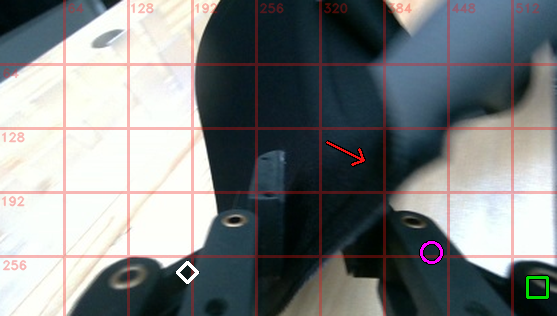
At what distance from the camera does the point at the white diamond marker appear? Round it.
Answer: about 7 cm
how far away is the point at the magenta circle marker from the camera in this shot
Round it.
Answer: about 6 cm
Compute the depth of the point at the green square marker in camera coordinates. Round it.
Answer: about 6 cm
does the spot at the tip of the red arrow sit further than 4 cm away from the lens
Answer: yes
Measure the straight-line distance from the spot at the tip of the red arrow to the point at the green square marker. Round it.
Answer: about 4 cm
